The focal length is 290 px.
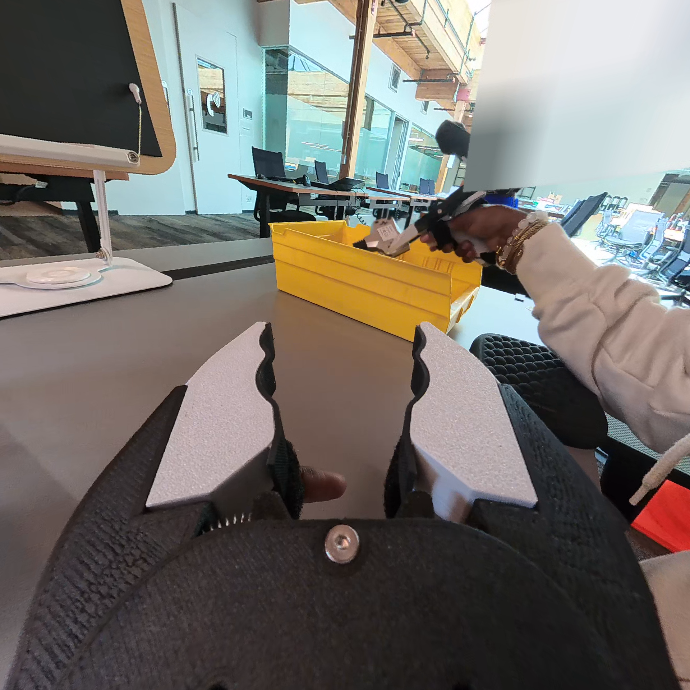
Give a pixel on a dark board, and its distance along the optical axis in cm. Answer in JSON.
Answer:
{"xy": [67, 74], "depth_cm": 31.9}

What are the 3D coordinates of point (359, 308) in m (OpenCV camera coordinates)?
(0.020, -0.052, 0.411)

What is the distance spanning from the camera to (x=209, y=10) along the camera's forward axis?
3.834 metres

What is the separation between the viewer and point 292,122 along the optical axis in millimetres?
4926

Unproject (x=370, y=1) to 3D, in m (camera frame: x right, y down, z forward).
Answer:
(0.314, -4.202, 3.538)

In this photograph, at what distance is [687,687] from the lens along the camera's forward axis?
130 millimetres

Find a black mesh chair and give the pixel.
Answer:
(588, 211)

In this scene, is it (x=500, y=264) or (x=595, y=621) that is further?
(x=500, y=264)

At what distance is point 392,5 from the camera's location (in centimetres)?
433.3

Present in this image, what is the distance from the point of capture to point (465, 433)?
7.4cm

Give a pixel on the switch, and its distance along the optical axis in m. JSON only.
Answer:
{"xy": [386, 237], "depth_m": 0.438}

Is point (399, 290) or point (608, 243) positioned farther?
point (608, 243)

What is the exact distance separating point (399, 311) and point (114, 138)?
417 mm

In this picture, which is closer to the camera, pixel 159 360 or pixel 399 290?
pixel 159 360

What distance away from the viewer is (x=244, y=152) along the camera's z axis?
195.95 inches

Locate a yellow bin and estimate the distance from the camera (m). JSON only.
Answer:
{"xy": [358, 280], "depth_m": 0.390}

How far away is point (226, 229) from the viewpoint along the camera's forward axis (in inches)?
162.53

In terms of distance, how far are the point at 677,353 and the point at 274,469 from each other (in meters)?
0.362

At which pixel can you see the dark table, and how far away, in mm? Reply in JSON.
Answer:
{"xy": [112, 373], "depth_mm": 254}

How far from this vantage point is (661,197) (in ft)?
13.608

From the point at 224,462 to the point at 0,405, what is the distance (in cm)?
26.4

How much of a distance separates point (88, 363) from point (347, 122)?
505.7 cm
